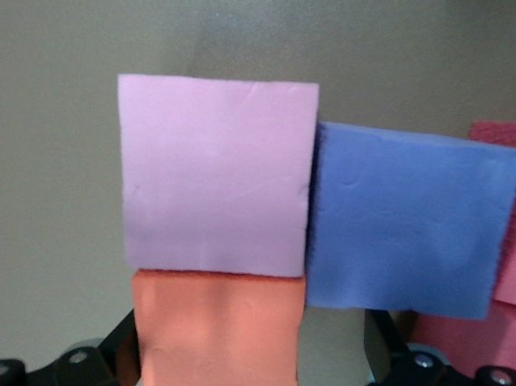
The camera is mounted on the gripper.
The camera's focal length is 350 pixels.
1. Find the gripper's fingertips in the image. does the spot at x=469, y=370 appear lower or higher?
Lower
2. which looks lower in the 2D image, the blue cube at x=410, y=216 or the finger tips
The finger tips
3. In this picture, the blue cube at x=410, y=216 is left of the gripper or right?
Right
